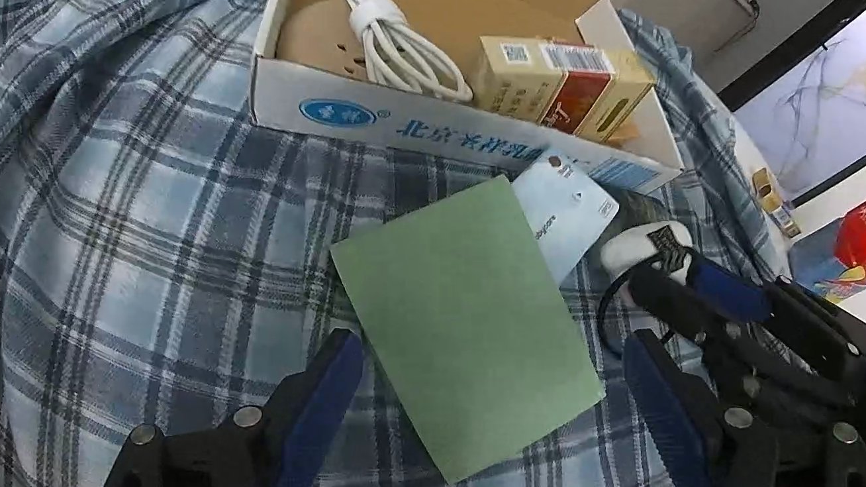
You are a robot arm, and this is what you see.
- Which way should the plaid cloth located at (149, 269) be pushed to move it toward the middle of the photo, left or right?
= right
- To centre the white cardboard box located at (300, 99) in a zoomed-in view, which direction should the image itself be dragged, left or right?
= right
